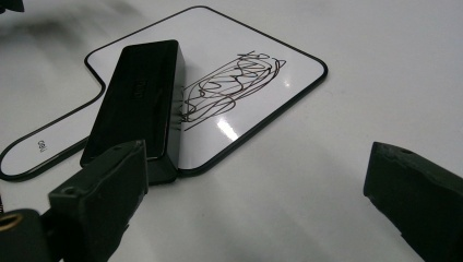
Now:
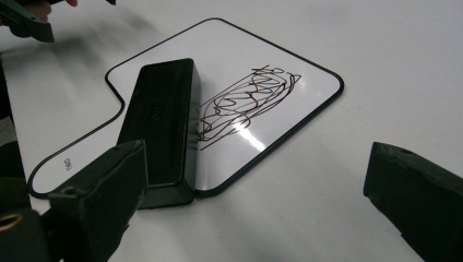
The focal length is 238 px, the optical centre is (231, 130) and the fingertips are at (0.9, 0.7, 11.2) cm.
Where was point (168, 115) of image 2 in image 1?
[150, 94]
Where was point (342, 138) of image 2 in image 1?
[326, 120]
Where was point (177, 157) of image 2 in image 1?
[160, 133]
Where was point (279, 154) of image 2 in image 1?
[264, 134]
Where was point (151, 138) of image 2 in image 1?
[132, 115]
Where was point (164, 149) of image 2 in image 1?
[146, 125]
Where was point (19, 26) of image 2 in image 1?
out of view
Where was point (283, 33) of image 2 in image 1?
[269, 21]
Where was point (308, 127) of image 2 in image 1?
[293, 109]
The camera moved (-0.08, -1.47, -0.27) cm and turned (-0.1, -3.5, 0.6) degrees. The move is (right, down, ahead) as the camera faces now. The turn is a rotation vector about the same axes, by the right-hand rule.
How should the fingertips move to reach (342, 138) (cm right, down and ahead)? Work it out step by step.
In image 1: (326, 120)
Lens distortion: small
Without the rotation = (326, 120) rotated by (0.1, 3.5, -0.6) degrees = (343, 118)
Parallax in y = 118 - 138 = -20 px
Pixels from centre = 118 - 130 = -12 px
Depth = (focal length * move down - pixels from centre * move ahead) / parallax = (238 * (-1.47) - (-12) * (-0.27)) / (-20) = (-349.86 - 3.24) / (-20) = -353.1 / (-20) = 17.7 cm
Right of the camera = (x - centre x) * depth / focal length = (342 - 231) * 17.7 / 238 = 8.3 cm
Down from the camera = (y - centre y) * depth / focal length = (138 - 130) * 17.7 / 238 = 0.6 cm
Offset = (right, down, depth) - fingertips = (8.3, 0.6, 17.7) - (0.9, 0.7, 11.2) = (7.4, -0.1, 6.5) cm
Between the fingers? no
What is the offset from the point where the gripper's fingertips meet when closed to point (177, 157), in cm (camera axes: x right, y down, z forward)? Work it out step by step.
In image 1: (160, 133)
Lens distortion: small
Without the rotation = (160, 133) rotated by (0.1, 3.5, -0.6) degrees = (176, 133)
Parallax in y = 133 - 157 = -24 px
Pixels from centre = 133 - 130 = 3 px
Depth = (focal length * move down - pixels from centre * move ahead) / parallax = (238 * (-1.47) - 3 * (-0.27)) / (-24) = (-349.86 - (-0.81)) / (-24) = -349.05 / (-24) = 14.5 cm
Right of the camera = (x - centre x) * depth / focal length = (177 - 231) * 14.5 / 238 = -3.3 cm
Down from the camera = (y - centre y) * depth / focal length = (157 - 130) * 14.5 / 238 = 1.6 cm
Offset = (right, down, depth) - fingertips = (-3.3, 1.6, 14.5) - (0.9, 0.7, 11.2) = (-4.2, 0.9, 3.3) cm
Between the fingers? no
